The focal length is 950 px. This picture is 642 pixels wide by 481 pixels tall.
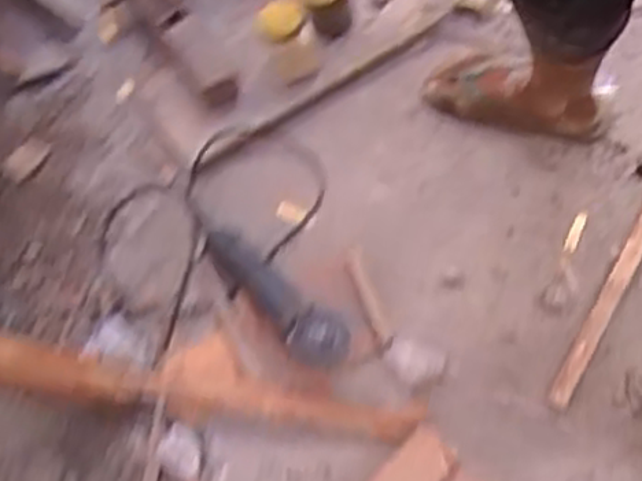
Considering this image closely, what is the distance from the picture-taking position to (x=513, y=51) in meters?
1.445

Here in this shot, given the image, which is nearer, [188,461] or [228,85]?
[188,461]

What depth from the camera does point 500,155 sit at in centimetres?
136.4

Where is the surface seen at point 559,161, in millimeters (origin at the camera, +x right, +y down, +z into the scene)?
(344, -115, 1355)

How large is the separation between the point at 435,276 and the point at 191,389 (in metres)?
0.360

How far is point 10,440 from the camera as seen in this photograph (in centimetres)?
119.4

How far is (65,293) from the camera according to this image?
1.355 meters

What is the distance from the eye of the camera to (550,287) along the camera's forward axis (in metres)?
1.270

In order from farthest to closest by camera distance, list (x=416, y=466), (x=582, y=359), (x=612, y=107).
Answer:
(x=612, y=107) > (x=582, y=359) > (x=416, y=466)

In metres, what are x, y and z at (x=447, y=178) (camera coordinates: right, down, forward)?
(0.184, -0.088, 1.362)

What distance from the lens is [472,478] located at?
108.0 centimetres

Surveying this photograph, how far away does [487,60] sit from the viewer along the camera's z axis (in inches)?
55.51

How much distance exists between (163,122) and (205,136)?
64 millimetres

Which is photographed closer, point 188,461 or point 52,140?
point 188,461

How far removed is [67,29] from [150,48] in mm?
130

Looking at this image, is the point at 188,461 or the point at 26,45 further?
the point at 26,45

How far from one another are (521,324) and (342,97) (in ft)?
1.451

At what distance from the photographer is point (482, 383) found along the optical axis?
1.233 metres

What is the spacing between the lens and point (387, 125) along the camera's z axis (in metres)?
1.415

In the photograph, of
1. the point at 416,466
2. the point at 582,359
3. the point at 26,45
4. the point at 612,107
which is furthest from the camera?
the point at 26,45

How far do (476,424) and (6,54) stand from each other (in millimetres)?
895

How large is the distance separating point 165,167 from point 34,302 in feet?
0.886

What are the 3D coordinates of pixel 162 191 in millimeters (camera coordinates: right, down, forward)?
(-230, -71, 1437)
